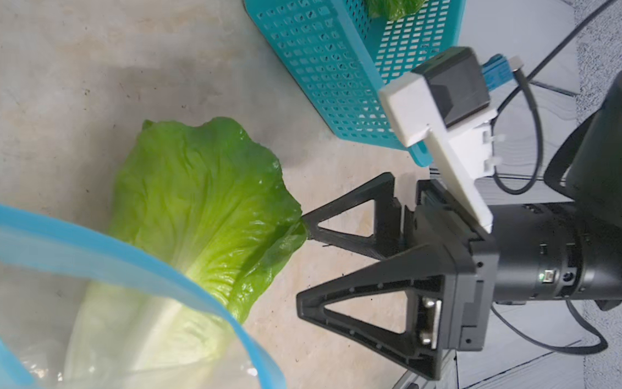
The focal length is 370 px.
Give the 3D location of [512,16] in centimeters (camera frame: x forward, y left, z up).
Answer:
(64.2, -31.1, 26.1)

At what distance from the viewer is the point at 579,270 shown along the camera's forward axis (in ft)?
0.698

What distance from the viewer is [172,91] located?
26.5 cm

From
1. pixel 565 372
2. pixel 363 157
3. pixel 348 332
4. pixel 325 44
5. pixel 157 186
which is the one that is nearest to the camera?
pixel 157 186

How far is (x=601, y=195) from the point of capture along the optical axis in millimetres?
196

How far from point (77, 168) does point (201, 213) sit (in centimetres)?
9.4

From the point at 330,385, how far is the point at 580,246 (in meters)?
0.319

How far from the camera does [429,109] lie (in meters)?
0.188

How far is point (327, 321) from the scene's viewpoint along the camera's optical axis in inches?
7.69

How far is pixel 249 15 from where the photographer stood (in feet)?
1.057

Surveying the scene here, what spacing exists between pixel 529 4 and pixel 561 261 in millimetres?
557

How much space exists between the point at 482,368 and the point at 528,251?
0.669 m

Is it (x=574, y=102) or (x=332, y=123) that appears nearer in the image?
(x=332, y=123)

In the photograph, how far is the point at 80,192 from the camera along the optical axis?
8.19 inches

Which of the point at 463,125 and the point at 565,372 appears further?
the point at 565,372

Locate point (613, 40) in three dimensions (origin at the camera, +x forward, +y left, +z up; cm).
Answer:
(60.9, -42.9, 20.8)

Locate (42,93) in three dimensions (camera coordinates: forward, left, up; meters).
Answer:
(0.193, 0.154, 0.054)

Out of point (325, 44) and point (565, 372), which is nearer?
point (325, 44)

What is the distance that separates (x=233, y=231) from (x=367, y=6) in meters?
0.396

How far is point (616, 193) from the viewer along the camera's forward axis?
0.190 metres

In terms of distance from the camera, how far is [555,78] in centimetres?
63.6

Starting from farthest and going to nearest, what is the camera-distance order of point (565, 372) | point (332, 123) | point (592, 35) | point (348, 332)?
point (565, 372) → point (592, 35) → point (332, 123) → point (348, 332)

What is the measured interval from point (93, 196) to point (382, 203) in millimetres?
196
